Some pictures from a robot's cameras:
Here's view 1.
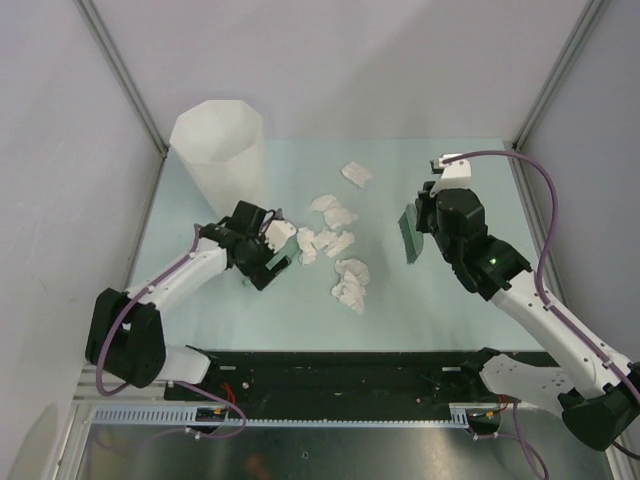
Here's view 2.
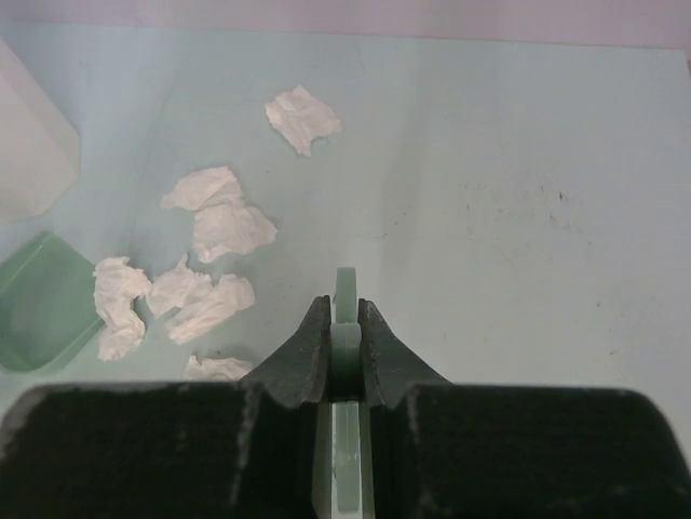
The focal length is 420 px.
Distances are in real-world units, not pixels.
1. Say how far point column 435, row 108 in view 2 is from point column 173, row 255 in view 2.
About 361 mm
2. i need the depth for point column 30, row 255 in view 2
About 479 mm
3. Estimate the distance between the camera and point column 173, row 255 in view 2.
About 469 mm
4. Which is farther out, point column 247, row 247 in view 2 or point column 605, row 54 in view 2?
Point column 605, row 54 in view 2
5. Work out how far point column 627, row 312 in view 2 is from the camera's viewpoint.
About 419 mm
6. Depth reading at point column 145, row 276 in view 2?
About 448 mm
